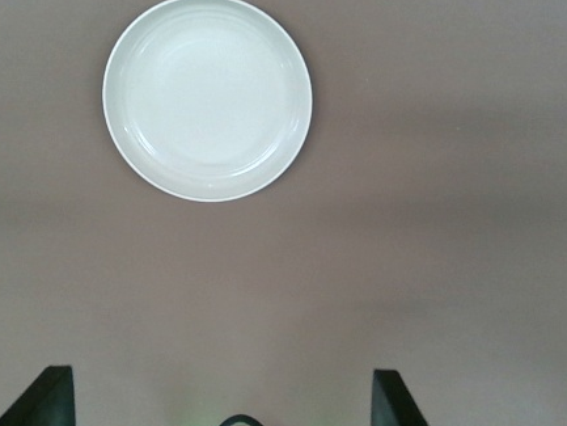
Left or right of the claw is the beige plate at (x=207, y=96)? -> left
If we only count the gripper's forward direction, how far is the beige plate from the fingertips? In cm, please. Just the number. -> 35.2
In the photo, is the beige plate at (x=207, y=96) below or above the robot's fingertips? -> above
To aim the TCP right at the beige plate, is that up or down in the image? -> up
